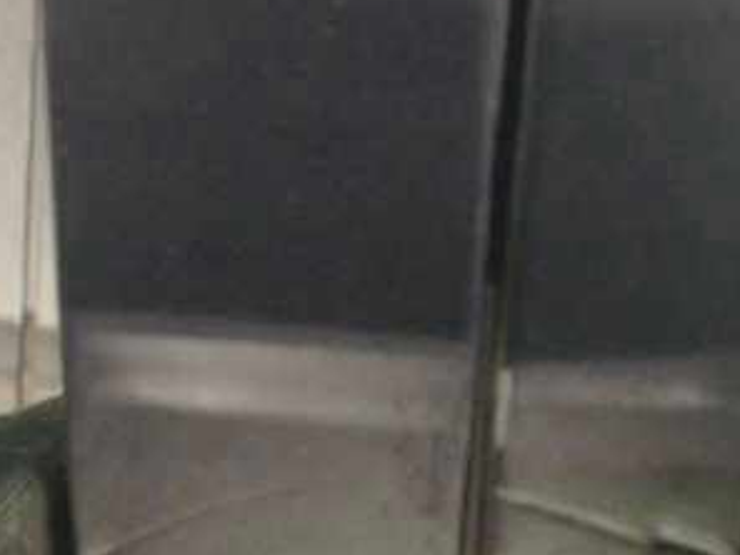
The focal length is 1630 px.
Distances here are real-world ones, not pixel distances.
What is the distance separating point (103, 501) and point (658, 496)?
0.04 m

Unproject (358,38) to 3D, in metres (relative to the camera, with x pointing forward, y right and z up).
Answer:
(0.101, -0.001, 0.015)

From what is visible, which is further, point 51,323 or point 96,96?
point 51,323

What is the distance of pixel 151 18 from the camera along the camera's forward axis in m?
0.10

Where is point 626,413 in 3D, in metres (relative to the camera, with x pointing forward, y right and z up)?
(0.114, 0.018, -0.010)

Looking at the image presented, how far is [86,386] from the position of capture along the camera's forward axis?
112 mm

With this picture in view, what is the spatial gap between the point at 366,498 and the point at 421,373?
0.44 inches

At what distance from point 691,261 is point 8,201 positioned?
22.5cm

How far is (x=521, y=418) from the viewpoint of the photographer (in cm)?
11.4

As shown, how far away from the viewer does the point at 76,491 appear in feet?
0.38

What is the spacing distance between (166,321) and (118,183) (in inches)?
0.42

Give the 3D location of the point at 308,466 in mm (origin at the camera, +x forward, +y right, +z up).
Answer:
(116, -4, -13)

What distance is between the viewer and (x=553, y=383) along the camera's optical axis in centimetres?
11.3

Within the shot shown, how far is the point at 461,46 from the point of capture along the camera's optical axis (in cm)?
10.1

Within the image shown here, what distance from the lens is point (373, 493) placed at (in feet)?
0.38

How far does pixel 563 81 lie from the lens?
0.10 m

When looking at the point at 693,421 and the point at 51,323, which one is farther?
the point at 51,323

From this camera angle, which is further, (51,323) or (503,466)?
(51,323)

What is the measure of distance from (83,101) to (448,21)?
2.3cm

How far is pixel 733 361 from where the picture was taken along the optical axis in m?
0.11
